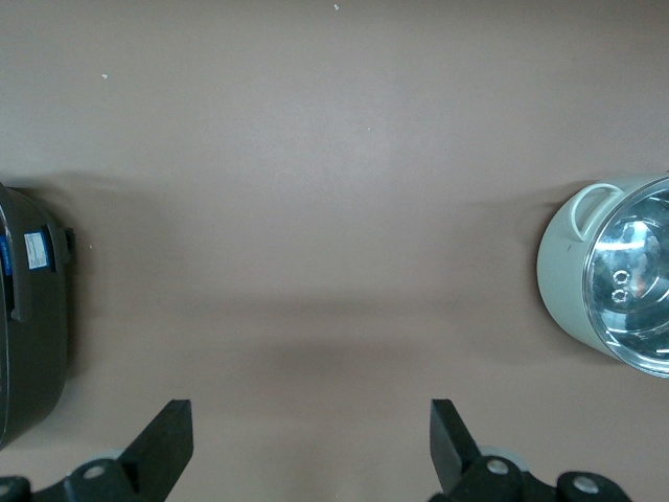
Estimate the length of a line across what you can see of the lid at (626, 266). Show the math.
Actual size ≈ 19.4 cm
Endpoints: (626, 198), (626, 362)
Size in the image = 362 - 198 = 164 px
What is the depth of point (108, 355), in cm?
61.6
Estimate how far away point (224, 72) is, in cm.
56.9
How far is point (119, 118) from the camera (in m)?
0.577
